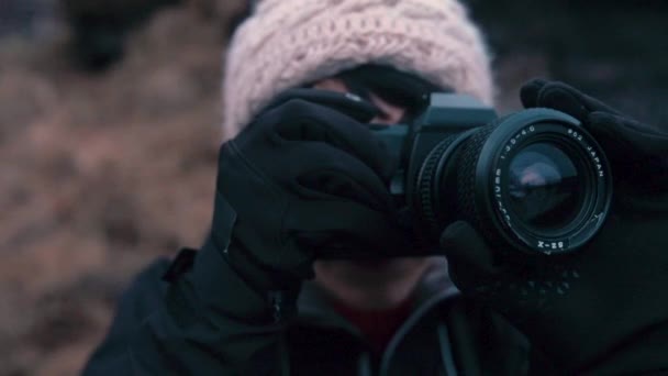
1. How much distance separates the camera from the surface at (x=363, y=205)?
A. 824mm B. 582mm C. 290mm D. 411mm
A.
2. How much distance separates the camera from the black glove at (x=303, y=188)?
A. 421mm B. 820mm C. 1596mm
B.
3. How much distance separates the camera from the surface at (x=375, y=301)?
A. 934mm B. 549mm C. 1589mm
A.
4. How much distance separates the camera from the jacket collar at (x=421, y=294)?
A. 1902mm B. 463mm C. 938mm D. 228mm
C.
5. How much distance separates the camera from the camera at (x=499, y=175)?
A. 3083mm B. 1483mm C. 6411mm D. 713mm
D.
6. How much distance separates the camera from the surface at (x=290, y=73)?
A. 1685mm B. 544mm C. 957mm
C.
